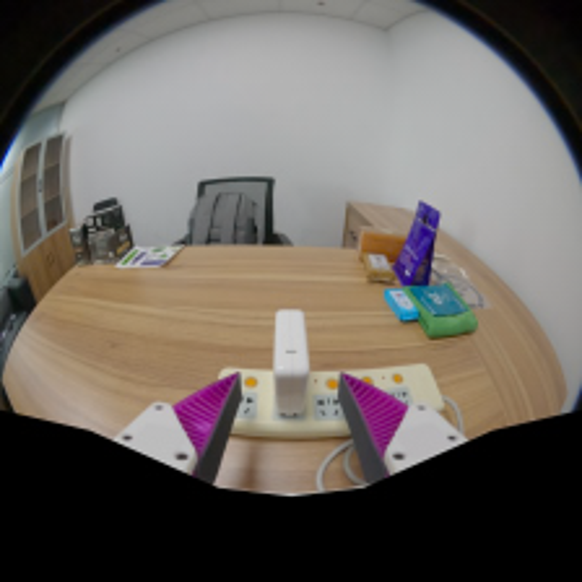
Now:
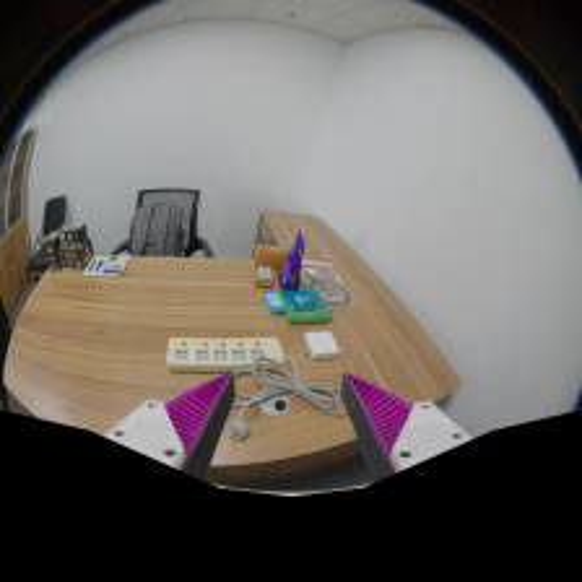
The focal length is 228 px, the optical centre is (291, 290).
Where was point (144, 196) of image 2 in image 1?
[206, 186]
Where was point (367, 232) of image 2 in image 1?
[475, 219]
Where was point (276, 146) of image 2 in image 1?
[352, 133]
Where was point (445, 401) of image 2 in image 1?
out of view
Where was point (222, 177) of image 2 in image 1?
[297, 170]
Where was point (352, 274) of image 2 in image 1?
[471, 268]
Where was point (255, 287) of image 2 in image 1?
[368, 282]
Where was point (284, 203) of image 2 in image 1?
[369, 197]
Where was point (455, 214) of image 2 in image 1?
[559, 189]
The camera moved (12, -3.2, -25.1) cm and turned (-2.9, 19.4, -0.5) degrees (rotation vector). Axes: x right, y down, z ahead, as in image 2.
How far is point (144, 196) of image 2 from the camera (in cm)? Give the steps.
In image 1: (206, 186)
Lens distortion: too large to triangulate
Estimated depth ~ 107.4 cm
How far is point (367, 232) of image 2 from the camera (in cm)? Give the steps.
In image 1: (475, 219)
Lens distortion: too large to triangulate
Estimated depth ~ 119.6 cm
